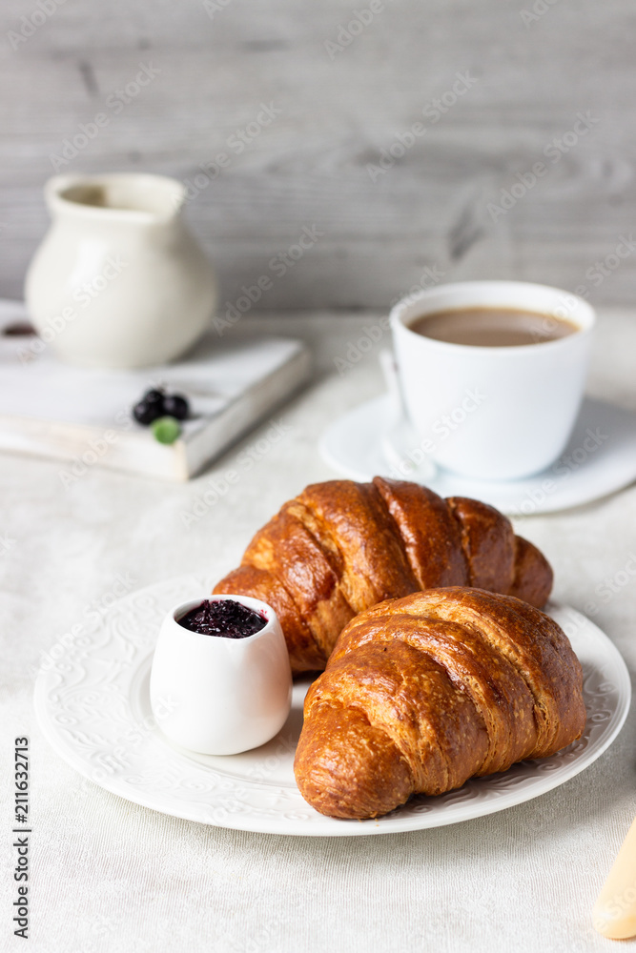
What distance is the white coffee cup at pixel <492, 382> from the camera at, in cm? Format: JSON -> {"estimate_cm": 69.2}
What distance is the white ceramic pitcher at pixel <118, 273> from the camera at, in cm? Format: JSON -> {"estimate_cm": 79.8}
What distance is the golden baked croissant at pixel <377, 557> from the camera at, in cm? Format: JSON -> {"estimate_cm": 56.7}
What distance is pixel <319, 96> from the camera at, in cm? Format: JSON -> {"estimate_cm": 91.4}
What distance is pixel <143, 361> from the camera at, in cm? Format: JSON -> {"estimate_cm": 82.7}
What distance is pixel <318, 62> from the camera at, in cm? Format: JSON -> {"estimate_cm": 90.3}
